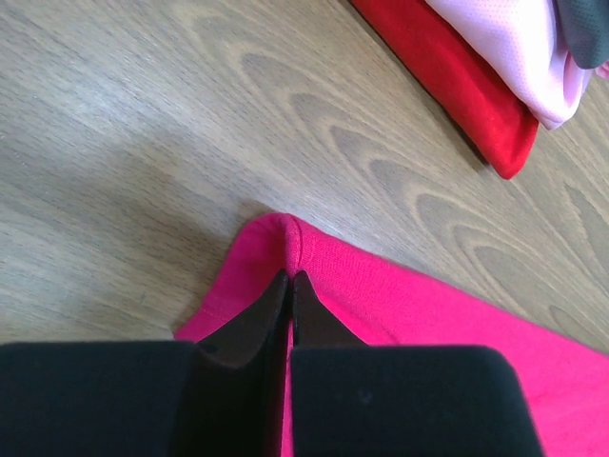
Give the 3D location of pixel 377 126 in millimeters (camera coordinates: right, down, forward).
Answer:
(35, -53, 184)

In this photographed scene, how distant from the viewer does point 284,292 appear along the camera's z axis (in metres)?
0.119

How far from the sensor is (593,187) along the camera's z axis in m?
0.266

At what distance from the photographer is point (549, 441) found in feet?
0.934

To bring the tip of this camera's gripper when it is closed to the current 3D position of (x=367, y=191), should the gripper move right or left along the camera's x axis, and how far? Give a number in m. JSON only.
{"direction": "right", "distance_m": 0.037}

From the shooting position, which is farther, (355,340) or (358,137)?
(358,137)

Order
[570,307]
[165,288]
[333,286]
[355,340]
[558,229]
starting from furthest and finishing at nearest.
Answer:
[570,307] → [558,229] → [333,286] → [165,288] → [355,340]

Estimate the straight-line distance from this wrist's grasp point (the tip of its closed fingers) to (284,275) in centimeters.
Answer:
1.1

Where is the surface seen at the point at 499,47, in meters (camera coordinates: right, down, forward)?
(0.076, -0.074, 0.146)

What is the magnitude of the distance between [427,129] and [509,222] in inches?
3.52

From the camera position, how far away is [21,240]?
13.2 centimetres

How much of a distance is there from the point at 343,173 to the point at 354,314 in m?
0.072

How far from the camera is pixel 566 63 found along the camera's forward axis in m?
0.162

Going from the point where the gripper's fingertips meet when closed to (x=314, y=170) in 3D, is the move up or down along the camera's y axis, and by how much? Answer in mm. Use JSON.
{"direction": "up", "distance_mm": 48}

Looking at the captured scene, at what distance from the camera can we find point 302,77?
16.5 centimetres

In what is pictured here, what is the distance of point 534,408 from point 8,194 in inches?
13.29

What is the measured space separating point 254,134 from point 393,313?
0.118 meters

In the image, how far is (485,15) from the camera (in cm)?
13.7

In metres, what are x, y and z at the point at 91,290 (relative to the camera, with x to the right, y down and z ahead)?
(-0.084, 0.023, 0.144)

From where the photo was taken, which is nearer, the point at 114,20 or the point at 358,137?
the point at 114,20

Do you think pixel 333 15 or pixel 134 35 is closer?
pixel 134 35

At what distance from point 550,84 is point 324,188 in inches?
4.25

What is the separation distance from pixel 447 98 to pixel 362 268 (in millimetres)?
94

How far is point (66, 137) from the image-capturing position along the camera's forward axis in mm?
133

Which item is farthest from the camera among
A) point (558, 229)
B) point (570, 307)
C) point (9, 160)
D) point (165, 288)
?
point (570, 307)

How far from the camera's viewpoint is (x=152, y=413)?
30mm

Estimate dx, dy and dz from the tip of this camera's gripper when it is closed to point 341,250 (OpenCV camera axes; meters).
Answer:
(0.023, -0.010, 0.032)
